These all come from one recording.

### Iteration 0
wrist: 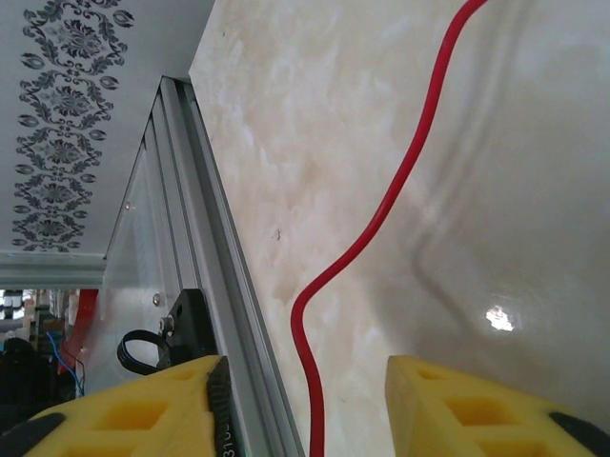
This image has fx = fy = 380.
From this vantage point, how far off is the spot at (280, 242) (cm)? ~16.1 cm.
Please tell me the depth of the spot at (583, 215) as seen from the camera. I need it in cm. ~7.4 cm.
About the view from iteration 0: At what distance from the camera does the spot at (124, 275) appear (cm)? ~40.0 cm.
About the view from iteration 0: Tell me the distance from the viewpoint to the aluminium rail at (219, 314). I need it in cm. ~21.1 cm.

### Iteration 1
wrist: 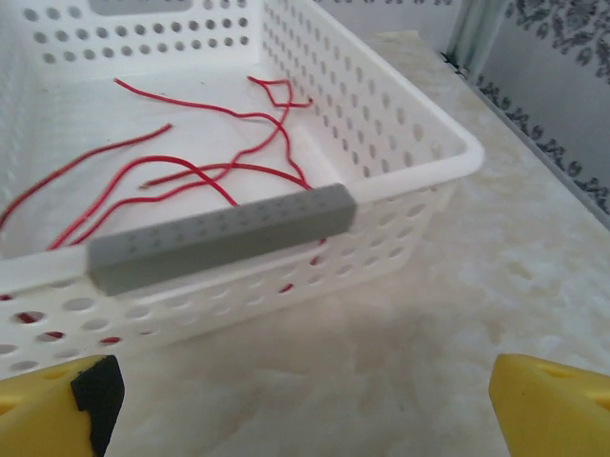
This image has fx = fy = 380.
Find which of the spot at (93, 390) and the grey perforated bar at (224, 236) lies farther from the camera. The grey perforated bar at (224, 236).
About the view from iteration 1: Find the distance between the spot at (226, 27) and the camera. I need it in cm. ~33.6 cm.
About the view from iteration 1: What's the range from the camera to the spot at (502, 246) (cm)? ~22.5 cm.
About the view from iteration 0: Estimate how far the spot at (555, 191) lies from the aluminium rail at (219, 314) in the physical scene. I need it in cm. ~17.5 cm.
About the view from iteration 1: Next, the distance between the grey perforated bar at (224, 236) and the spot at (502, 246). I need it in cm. ~18.4 cm.
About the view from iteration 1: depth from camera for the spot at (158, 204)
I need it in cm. ~22.5 cm.
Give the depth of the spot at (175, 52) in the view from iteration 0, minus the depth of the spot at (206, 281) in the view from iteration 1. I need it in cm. 20.0 cm.
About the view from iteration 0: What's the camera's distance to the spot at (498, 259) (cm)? ~8.7 cm.
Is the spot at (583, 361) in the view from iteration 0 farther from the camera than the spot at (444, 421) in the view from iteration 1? No.
